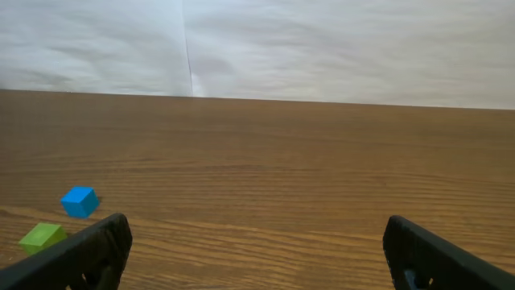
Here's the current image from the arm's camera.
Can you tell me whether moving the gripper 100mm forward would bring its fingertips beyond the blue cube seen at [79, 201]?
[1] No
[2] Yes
1
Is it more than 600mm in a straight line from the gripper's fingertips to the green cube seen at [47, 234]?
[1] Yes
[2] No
2
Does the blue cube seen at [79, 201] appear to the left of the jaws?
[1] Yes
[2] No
1
